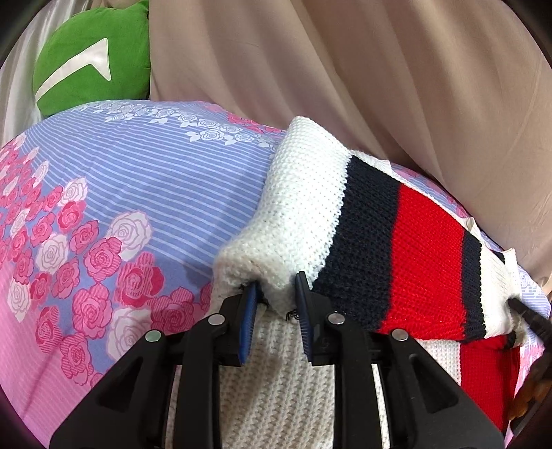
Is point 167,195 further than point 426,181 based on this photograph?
No

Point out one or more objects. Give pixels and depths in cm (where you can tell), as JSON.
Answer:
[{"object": "green cushion", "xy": [89, 59]}, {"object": "small knit sweater", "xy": [362, 220], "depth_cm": 14.1}, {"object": "floral sheet", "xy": [113, 207], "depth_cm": 12.6}]

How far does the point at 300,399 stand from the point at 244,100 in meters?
0.375

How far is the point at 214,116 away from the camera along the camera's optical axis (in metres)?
0.236

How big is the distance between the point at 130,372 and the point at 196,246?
0.300ft

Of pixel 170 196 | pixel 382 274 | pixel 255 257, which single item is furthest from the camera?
pixel 170 196

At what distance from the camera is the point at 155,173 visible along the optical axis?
15.1 centimetres

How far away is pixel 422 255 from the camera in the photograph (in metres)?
0.137

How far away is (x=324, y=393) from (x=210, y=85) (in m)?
0.408

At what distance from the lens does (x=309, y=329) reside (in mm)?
72

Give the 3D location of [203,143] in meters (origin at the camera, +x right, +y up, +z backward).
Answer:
(-0.069, 0.078, -0.182)

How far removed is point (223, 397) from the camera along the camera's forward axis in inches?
2.97

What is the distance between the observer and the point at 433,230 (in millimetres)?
154

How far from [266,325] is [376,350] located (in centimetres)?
5.9

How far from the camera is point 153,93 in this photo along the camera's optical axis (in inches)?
12.21

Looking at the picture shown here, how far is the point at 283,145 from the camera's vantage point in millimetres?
156

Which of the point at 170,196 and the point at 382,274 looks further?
the point at 170,196

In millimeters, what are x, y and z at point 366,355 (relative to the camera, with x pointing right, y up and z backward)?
(30, -42, -55)
